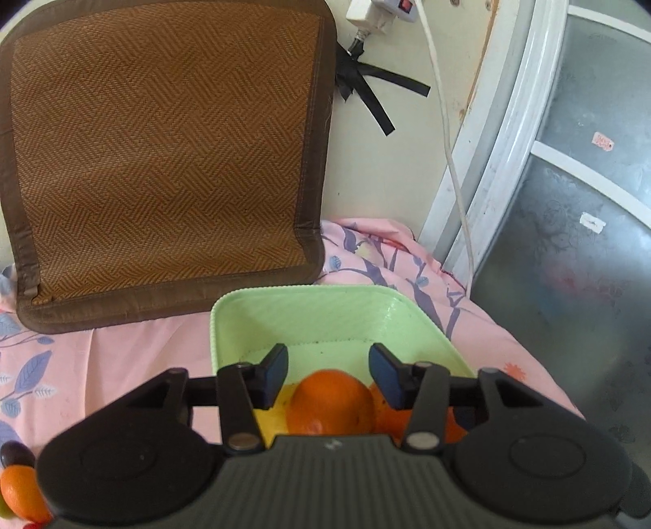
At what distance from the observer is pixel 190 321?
251 millimetres

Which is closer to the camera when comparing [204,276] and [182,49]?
[182,49]

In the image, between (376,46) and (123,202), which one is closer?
(123,202)

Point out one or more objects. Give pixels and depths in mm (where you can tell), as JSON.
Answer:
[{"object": "green tray", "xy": [382, 321], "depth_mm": 270}, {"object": "pink sheet", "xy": [121, 354], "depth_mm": 196}, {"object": "orange", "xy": [334, 400]}]

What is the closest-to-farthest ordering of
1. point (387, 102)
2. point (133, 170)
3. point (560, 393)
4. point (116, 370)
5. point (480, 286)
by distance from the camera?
point (116, 370) → point (133, 170) → point (560, 393) → point (387, 102) → point (480, 286)

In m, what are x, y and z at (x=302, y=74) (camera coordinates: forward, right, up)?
(0.257, -0.030, 0.211)

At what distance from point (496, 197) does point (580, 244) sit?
0.503 feet

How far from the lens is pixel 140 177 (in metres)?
0.238

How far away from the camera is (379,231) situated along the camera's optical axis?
42.8 centimetres

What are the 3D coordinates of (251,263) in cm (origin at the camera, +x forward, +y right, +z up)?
(32.6, -9.0, 1.9)

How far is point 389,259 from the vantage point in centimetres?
43.9

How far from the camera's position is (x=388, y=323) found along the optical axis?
0.268m

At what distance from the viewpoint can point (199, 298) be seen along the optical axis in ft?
0.885

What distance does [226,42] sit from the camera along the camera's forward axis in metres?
0.203

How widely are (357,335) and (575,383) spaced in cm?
37.6

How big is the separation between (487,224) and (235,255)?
376 mm

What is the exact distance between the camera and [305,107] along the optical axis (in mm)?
282

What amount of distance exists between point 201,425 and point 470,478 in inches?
7.05
